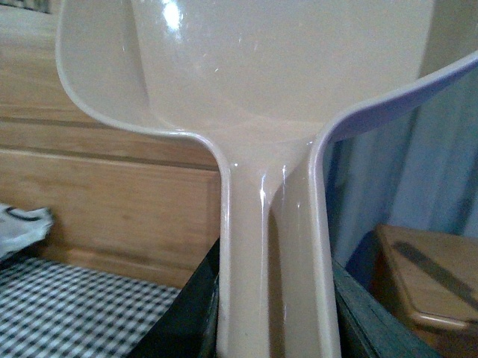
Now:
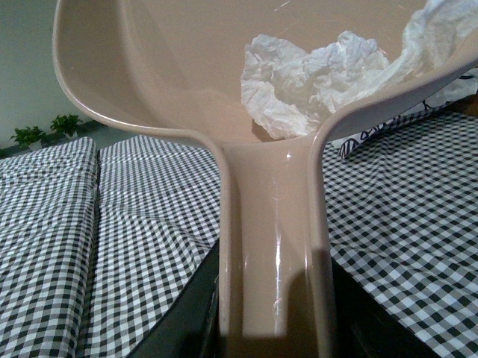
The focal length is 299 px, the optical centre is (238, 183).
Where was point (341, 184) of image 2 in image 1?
hidden
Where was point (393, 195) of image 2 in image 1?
hidden
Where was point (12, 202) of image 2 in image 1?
out of view
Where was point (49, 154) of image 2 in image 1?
out of view
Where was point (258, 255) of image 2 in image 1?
moved
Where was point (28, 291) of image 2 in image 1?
out of view
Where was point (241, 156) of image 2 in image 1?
moved
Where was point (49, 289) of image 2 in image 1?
out of view
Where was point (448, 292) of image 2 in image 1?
out of view
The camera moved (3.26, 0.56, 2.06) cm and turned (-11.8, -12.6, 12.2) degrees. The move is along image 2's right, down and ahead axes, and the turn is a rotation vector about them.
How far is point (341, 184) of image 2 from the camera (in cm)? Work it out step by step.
In image 1: hidden, so can't triangulate
Depth by eye ≈ 68.0 cm
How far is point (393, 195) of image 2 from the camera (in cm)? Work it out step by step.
In image 1: hidden, so can't triangulate
Depth by eye ≈ 59.8 cm
